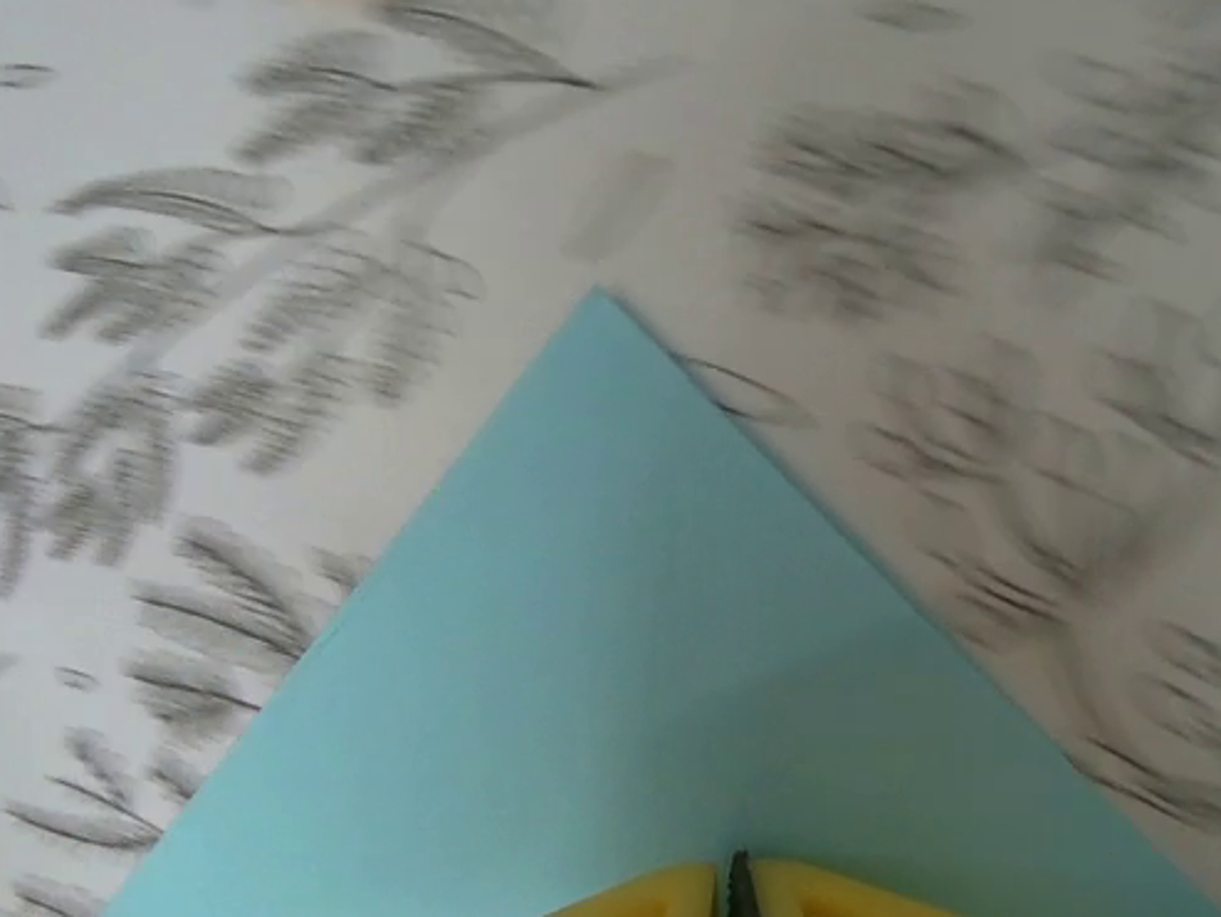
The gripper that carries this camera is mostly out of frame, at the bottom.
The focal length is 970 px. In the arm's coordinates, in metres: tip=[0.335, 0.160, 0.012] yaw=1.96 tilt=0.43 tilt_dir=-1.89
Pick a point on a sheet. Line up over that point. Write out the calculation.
Sheet: pixel (646, 688)
Where the gripper would land: (738, 899)
Gap right in the image ≈ -0.009 m
Gap up in the image ≈ 0.021 m
Image right, in the arm's axes = (cos(yaw), sin(yaw)) = (cos(1.96), sin(1.96)) = (-0.379, 0.925)
Image up, in the arm's axes = (-sin(yaw), cos(yaw)) = (-0.925, -0.379)
Move = gap right · image right + gap up · image up = -0.009 · (-0.379, 0.925) + 0.021 · (-0.925, -0.379) = (-0.016, -0.016) m
New position = tip + move = (0.335, 0.160) + (-0.016, -0.016) = (0.319, 0.144) m
Distance to move = √((-0.016)² + (-0.016)²) = 0.023 m
Lined up before the move (within 0.02 m)? 0.023 ≥ 0.02, so no
